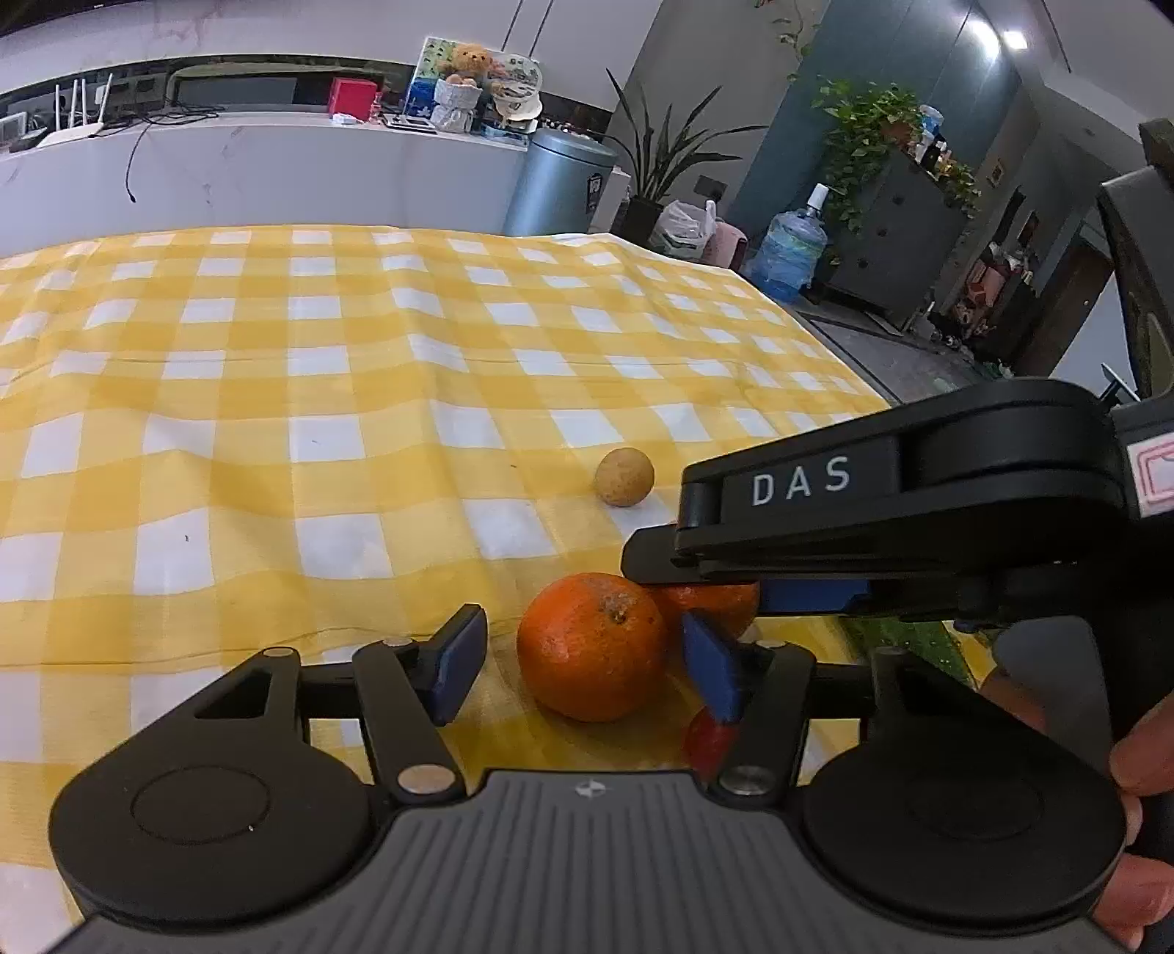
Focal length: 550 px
### Would a finger opening of 4 centimetres be too small for the small brown round fruit seen at x=624, y=478? True or false?
false

### When the small red fruit seen at x=704, y=737 is the comparison point, does the small brown round fruit seen at x=624, y=478 sit closer to the camera or farther from it?
farther

### To be placed on the small brown round fruit seen at x=624, y=478, does the small red fruit seen at x=704, y=737 have to go down or up in the frame?
up

